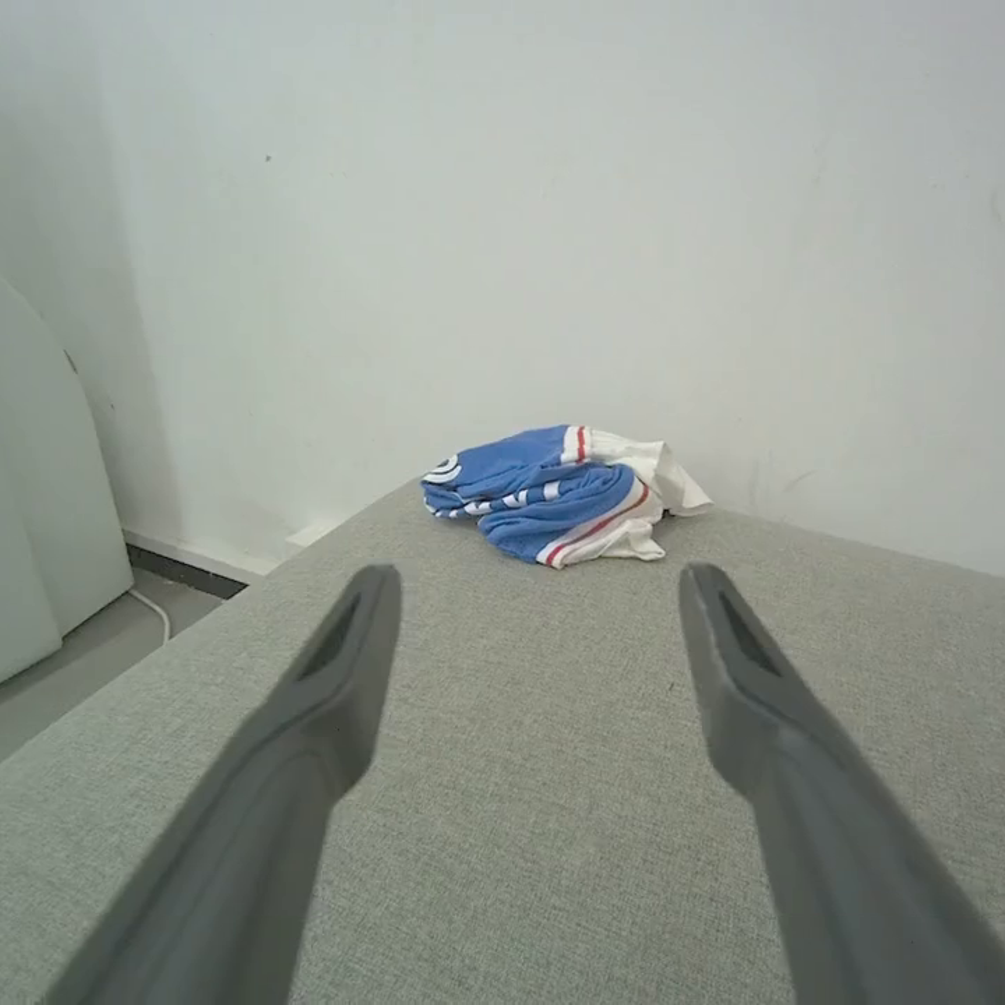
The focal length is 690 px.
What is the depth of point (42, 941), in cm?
21.8
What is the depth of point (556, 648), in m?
0.35
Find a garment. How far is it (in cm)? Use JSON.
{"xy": [564, 486], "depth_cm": 43.1}
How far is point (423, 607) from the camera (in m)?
0.38
